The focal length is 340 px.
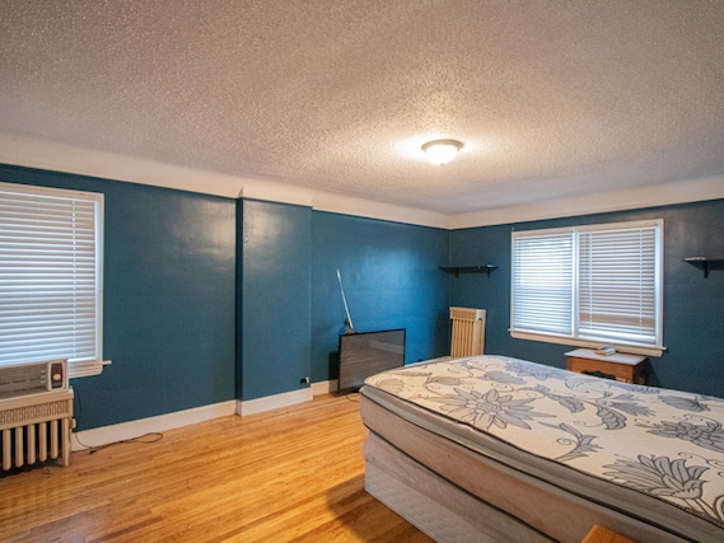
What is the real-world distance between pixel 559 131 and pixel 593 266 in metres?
2.44

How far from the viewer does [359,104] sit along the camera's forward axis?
6.65ft

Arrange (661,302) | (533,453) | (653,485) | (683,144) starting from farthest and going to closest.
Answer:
(661,302)
(683,144)
(533,453)
(653,485)

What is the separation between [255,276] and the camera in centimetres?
365

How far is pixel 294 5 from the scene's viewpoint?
4.21 ft

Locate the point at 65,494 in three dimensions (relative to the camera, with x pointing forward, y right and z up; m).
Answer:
(2.30, -1.91, -1.44)

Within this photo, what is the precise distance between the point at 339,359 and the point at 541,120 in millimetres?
3211

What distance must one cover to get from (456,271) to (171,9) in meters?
4.96

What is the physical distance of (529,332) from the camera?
4595 mm

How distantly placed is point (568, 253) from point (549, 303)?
683 millimetres

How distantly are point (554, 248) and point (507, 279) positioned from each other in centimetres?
76

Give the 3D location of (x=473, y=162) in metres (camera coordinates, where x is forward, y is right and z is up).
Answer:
(3.00, 0.99, 0.97)

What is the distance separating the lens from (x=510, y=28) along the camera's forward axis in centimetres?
136

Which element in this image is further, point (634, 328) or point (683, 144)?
point (634, 328)

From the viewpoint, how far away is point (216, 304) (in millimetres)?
3558

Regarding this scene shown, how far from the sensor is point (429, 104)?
2004 mm

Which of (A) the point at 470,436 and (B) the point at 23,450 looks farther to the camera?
(B) the point at 23,450

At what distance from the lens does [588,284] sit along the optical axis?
13.4ft

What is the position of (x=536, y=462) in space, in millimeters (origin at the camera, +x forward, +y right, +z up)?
(1327, 687, -749)

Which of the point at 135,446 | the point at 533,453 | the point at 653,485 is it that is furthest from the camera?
the point at 135,446

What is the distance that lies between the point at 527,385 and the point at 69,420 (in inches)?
129

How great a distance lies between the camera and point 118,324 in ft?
10.00

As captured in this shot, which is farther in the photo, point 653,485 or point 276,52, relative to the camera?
point 276,52
